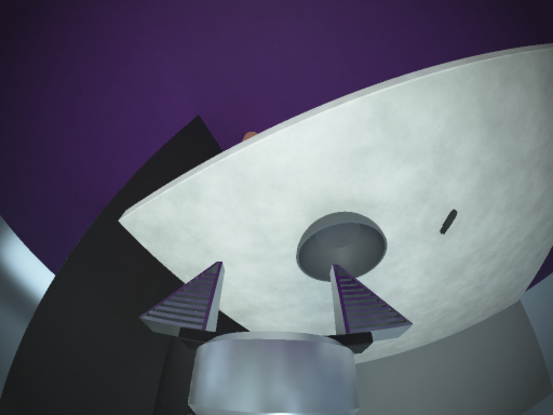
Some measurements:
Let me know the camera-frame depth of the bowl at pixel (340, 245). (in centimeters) roughly 32.5 cm
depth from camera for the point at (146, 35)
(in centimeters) roughly 82.0 cm
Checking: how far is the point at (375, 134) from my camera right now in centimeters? roughly 22.6 cm
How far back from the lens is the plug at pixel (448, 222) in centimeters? roughly 28.3 cm
